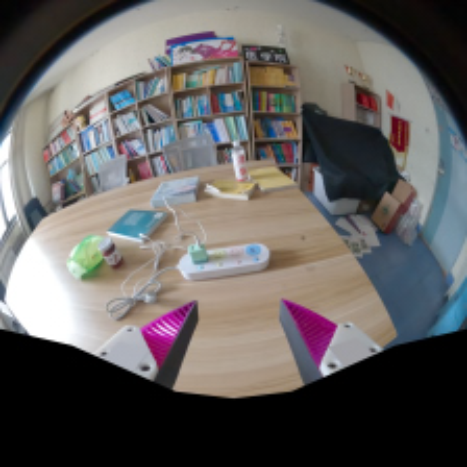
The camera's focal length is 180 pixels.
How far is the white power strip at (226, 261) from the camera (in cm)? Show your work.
Actual size ≈ 22.7 cm
Endpoints: (178, 268), (269, 256)
Size in the image = sqrt((269 - 178)^2 + (268 - 256)^2) = 92 px
Depth = focal length * actual size / size in the image = 180 * 22.7 / 92 = 44.4 cm
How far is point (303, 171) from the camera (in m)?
2.116
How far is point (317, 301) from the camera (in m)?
0.354
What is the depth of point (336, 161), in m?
1.599
